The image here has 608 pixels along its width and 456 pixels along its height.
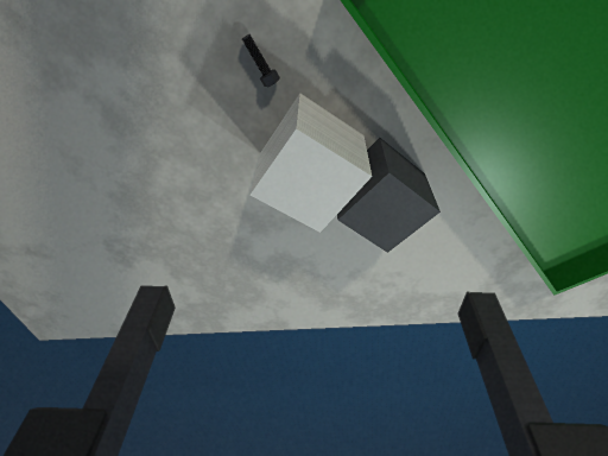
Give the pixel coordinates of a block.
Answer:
(311, 165)

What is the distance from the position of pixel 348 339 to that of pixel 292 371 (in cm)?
35.9

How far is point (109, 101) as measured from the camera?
0.772ft

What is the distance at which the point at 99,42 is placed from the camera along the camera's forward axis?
0.700 feet

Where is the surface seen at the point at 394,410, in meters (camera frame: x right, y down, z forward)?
(0.475, 0.954, 1.981)

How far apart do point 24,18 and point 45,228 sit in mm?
161

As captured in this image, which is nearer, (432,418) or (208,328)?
(208,328)

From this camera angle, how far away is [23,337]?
165.4cm

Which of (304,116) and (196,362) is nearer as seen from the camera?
(304,116)

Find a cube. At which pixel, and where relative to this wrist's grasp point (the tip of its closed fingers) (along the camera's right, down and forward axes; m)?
(390,200), offset (0.047, -0.039, 0.107)

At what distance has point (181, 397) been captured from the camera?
6.434 ft

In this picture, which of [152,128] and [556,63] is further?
[152,128]

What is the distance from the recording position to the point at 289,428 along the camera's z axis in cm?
216.0

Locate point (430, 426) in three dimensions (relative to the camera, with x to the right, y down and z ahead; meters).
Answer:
(0.699, 1.100, 2.095)

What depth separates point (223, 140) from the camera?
0.250 metres

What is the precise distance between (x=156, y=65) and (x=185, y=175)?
0.243ft

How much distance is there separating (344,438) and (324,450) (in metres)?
0.219

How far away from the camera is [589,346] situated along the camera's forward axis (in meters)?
1.565

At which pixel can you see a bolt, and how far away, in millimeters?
(257,56), 209 millimeters

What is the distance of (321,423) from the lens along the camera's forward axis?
210.8 cm
